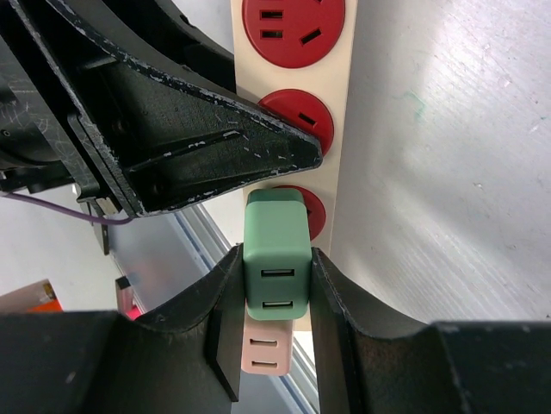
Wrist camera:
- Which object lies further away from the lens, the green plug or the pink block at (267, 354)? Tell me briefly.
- Probably the pink block.
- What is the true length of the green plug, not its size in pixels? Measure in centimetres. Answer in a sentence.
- I make the green plug about 5.6 centimetres.
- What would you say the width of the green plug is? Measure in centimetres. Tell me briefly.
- 2.5 centimetres, roughly.
